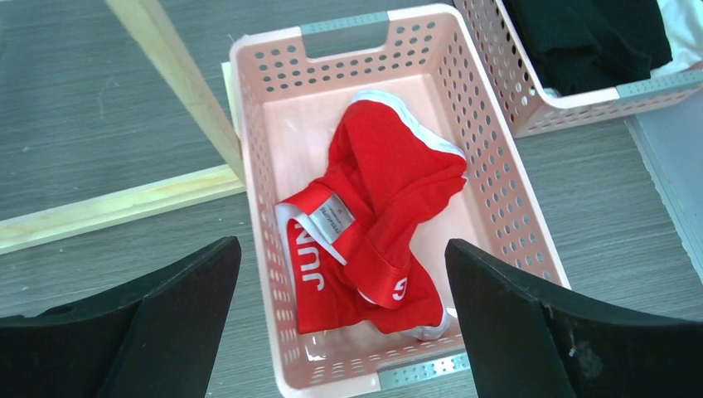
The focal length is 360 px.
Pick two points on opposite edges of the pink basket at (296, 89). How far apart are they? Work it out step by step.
Real size ≈ 20.8 cm
Edge pixels: (253, 224), (526, 175)
Apparent size = √((526 - 253)² + (224 - 175)²) = 277 px
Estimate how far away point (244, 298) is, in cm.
32.6
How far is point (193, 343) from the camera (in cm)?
10.7
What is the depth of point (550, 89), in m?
0.341
